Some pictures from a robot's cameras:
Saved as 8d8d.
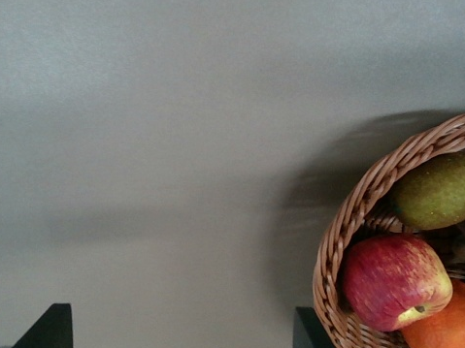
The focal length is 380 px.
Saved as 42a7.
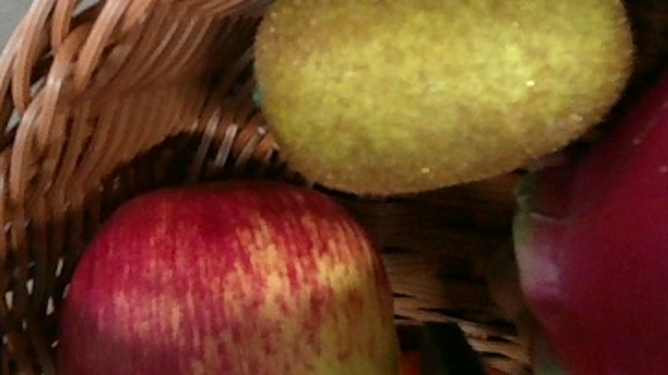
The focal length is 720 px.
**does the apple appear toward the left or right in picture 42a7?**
left

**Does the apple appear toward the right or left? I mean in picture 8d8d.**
right

